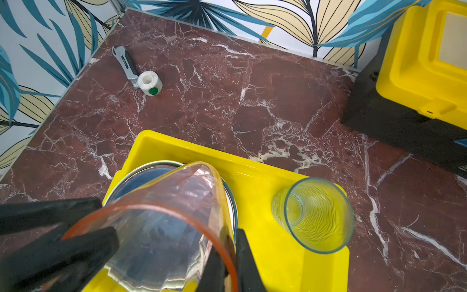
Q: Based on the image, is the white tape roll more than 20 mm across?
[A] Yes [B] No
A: A
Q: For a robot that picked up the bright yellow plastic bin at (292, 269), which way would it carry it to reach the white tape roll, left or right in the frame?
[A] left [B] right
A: A
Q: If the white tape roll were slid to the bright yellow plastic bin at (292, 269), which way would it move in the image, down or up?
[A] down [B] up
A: A
